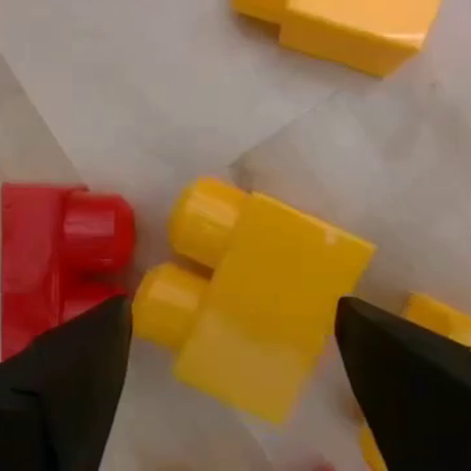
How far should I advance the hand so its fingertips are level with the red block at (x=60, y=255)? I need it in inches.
1.1 in
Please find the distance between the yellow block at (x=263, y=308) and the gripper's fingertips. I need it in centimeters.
1.7 cm
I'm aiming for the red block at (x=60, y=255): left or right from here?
left
